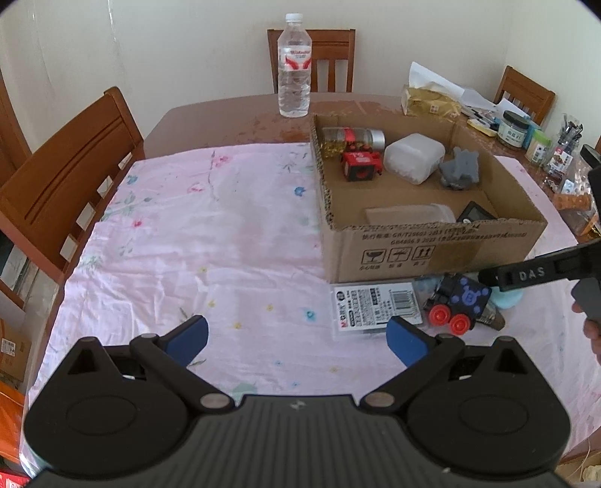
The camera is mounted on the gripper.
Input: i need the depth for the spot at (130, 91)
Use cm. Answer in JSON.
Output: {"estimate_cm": 105.8}
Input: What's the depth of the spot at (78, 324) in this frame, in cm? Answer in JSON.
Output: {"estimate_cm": 23.0}
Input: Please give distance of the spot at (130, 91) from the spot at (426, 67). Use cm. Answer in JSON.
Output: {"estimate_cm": 151.3}
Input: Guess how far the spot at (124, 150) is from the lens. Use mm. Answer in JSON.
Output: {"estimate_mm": 486}
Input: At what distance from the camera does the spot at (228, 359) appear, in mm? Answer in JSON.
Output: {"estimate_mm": 218}
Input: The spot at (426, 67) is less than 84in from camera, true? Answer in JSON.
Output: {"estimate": true}
